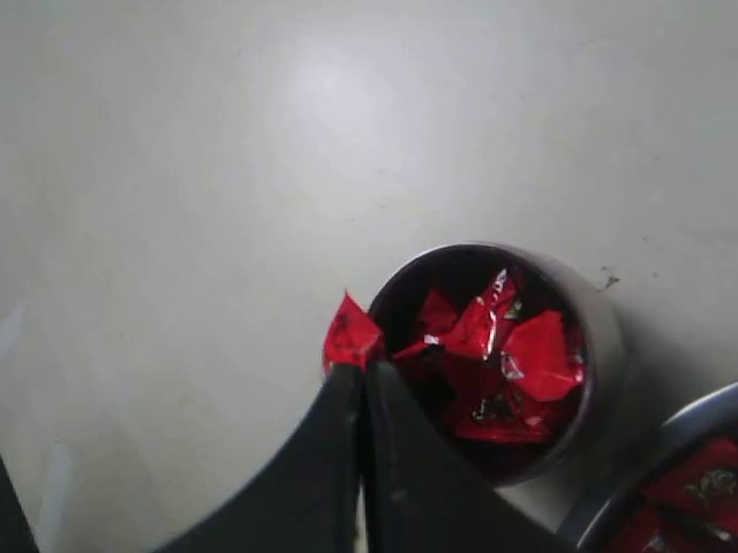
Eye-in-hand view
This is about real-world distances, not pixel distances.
| point column 519, row 452 → point column 709, row 345 length | 8.2cm |
| point column 386, row 195 → point column 136, row 457 length | 20.2cm |
| point column 178, row 171 → point column 527, row 206 length | 20.8cm |
| depth to point column 136, row 457 | 31.7cm |
| point column 679, row 267 camera distance | 20.6cm |
| viewer distance to point column 527, row 206 | 23.6cm |
| farther of point column 709, row 345 and point column 178, row 171 | point column 178, row 171 |
